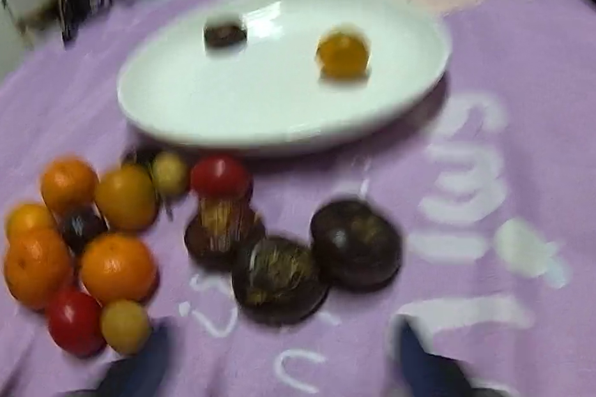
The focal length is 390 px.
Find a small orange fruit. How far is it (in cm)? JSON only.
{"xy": [117, 265], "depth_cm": 17.5}
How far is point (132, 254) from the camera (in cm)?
17.9
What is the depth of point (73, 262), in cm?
20.0
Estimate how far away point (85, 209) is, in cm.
20.7
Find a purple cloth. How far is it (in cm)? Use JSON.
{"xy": [589, 259], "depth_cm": 15.3}
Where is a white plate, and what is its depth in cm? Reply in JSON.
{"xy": [259, 95], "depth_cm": 27.8}
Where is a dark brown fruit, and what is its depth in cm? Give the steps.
Location: (359, 247)
Endpoints: (312, 245), (402, 245)
Apparent size = 402 − 312 = 90 px
True size ≈ 3.9 cm
Depth = focal length × true size ÷ apparent size = 390 × 3.9 ÷ 90 = 16.9 cm
